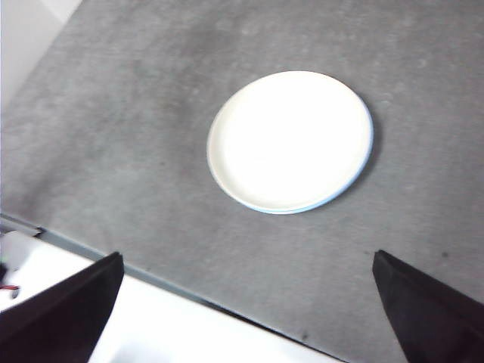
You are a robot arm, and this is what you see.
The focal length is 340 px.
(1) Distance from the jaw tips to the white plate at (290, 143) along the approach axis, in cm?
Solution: 33.5 cm.
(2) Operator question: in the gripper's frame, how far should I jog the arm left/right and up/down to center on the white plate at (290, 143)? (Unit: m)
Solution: Right 0.055 m, down 0.045 m.
